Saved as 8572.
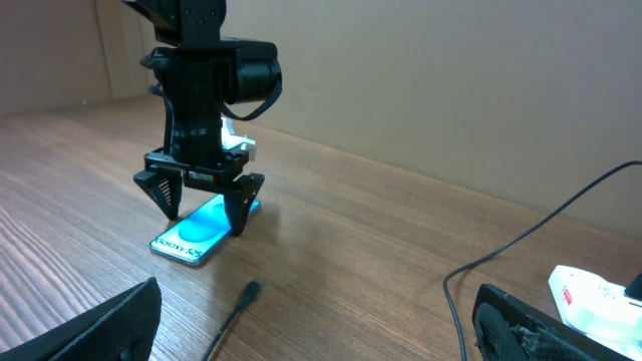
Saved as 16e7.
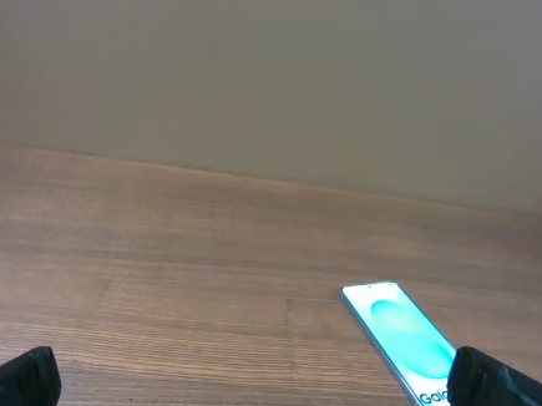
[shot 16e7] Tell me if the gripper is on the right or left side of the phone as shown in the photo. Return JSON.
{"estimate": "left"}
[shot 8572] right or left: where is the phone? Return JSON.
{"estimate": "left"}
